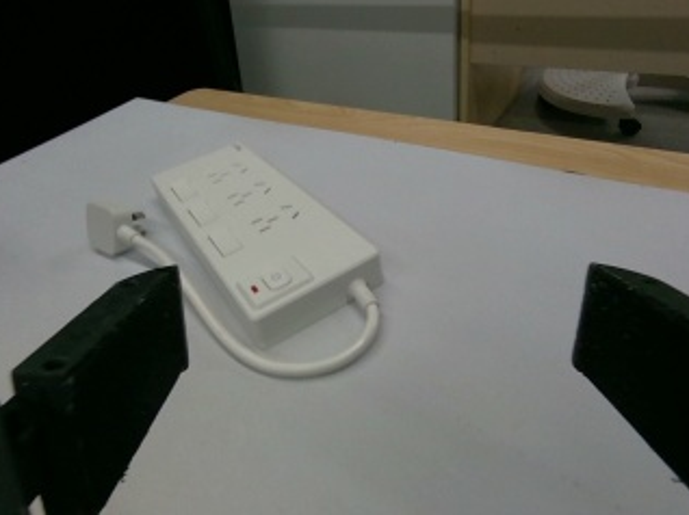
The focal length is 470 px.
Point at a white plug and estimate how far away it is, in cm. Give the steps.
Location: (109, 217)
Edges: (115, 204), (115, 254)
Size in the image = 254 - 204 = 50 px
True size ≈ 3.7 cm
Depth = focal length · true size / size in the image = 470 · 3.7 / 50 = 34.8 cm
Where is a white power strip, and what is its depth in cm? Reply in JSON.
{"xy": [284, 254], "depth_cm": 28.7}
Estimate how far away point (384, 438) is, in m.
0.212
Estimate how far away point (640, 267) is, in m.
0.271
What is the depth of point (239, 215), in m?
0.328
